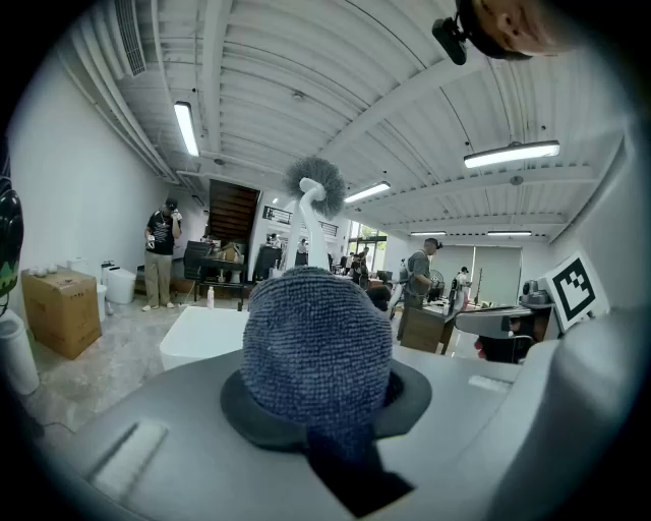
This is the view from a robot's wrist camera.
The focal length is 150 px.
range to the spot at pixel (x=293, y=264): 3.6 m.
